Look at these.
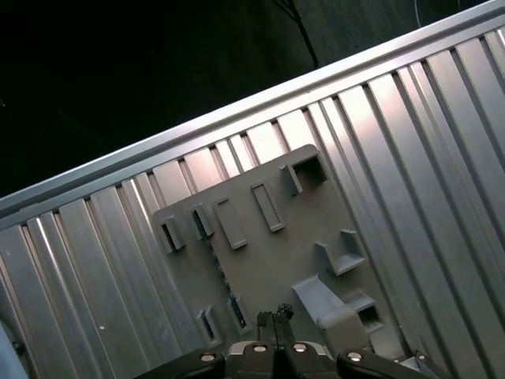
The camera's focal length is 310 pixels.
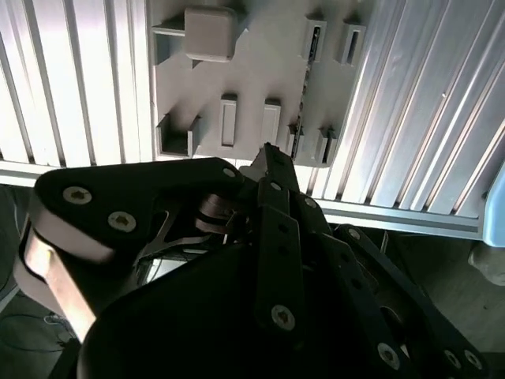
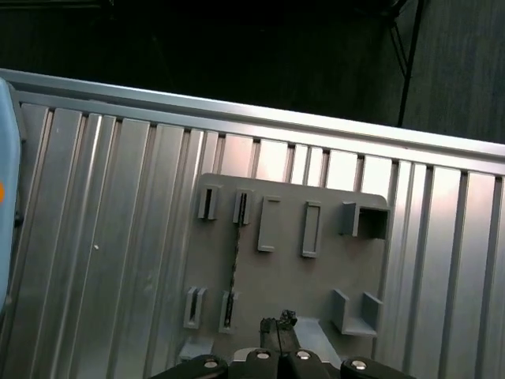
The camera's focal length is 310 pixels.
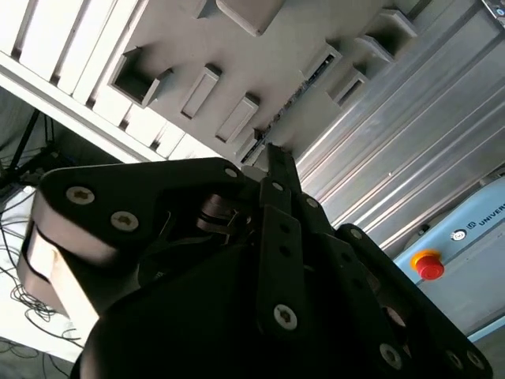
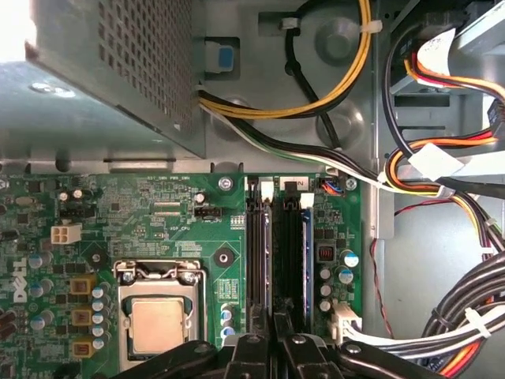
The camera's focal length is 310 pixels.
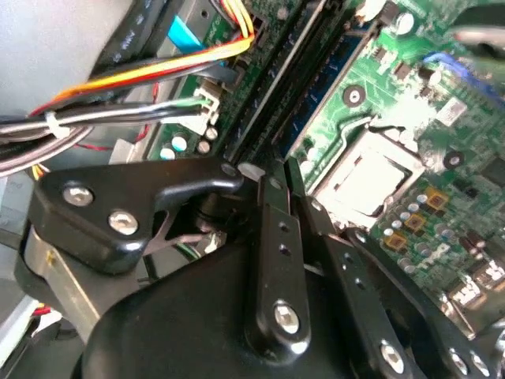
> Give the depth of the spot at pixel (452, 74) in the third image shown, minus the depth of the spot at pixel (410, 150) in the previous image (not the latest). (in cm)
107.7 centimetres.
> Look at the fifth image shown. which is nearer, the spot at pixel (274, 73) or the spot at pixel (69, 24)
The spot at pixel (69, 24).
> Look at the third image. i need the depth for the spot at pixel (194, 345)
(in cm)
31.7 centimetres.
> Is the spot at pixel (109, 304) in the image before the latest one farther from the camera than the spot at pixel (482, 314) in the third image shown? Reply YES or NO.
NO.
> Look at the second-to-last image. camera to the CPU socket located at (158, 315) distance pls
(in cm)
17.8 centimetres.
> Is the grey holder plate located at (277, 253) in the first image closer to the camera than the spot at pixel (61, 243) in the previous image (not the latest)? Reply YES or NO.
NO.
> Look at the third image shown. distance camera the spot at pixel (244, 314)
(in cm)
33.5 centimetres.
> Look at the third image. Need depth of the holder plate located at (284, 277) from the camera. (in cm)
33.7 centimetres.
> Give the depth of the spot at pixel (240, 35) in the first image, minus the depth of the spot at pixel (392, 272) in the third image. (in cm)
86.0 centimetres.
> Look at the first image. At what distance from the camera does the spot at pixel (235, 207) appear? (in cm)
35.8 centimetres.
